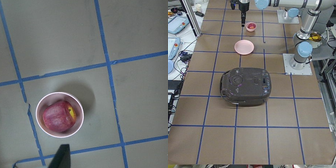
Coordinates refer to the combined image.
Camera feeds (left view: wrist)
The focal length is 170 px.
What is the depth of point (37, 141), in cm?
49.7
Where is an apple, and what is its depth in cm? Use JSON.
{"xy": [58, 115], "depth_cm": 42.5}
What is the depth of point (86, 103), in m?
0.475
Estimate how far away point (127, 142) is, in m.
0.495
